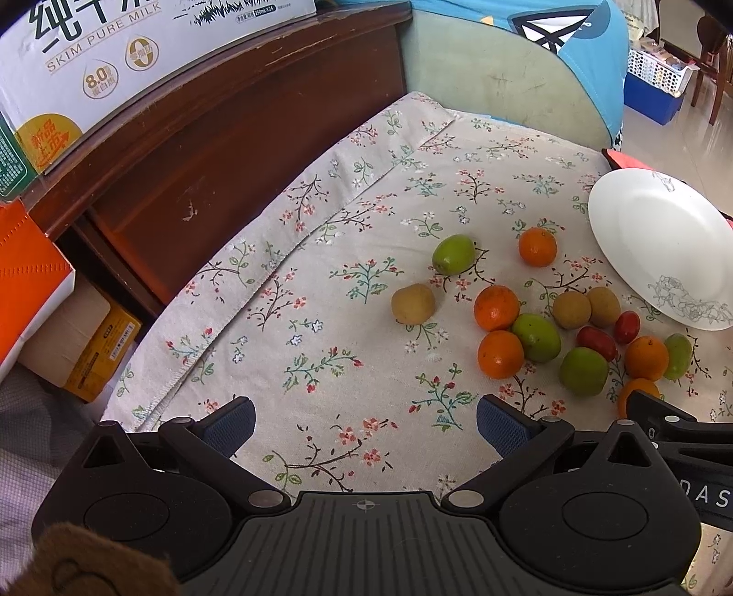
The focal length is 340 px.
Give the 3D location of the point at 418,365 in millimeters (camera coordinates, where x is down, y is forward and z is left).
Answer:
(32, 221, -34)

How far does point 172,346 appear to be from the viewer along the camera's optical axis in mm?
237

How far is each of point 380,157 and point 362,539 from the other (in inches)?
14.61

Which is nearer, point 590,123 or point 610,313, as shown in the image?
point 610,313

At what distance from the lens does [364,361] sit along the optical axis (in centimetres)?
22.8

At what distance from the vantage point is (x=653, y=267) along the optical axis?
224mm

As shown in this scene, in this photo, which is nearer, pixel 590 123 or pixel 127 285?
pixel 127 285

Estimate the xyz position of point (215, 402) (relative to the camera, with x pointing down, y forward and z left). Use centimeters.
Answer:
(6.2, 22.6, 11.0)

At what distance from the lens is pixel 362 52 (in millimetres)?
314

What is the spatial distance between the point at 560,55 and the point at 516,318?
0.36m

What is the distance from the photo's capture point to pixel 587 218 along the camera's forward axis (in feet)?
0.90

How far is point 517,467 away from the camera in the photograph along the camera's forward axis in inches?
2.77

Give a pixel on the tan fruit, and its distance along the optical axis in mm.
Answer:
(412,303), 224 mm

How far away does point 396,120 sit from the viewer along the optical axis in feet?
1.20

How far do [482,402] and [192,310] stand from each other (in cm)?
22.1

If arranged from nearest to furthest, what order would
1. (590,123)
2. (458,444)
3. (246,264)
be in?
(458,444) → (246,264) → (590,123)

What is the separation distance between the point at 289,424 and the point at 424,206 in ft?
0.73

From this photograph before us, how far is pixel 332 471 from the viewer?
0.625ft
